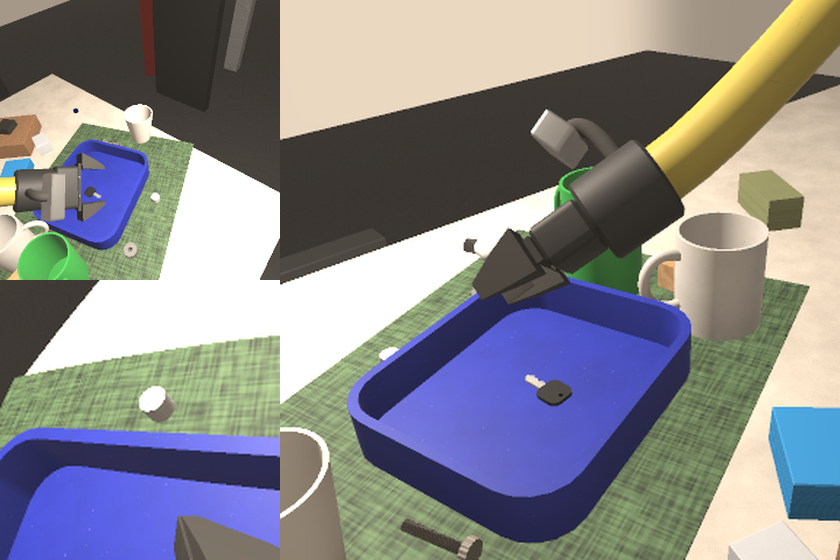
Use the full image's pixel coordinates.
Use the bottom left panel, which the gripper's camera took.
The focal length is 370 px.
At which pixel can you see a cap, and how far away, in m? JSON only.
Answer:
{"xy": [157, 404], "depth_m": 0.217}

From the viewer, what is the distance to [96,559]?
0.194 m

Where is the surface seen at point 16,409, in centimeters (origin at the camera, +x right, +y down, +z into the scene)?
(-11.4, -1.0, 32.7)

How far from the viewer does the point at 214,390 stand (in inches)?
8.53

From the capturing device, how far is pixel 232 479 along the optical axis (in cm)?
16.8

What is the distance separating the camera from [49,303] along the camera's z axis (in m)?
2.703

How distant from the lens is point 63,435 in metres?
0.201

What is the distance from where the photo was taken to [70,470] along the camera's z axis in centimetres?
24.2

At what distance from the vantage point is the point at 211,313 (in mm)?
257

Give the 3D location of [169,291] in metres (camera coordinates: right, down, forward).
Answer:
(0.025, -0.110, 0.299)

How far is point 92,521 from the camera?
0.688 feet
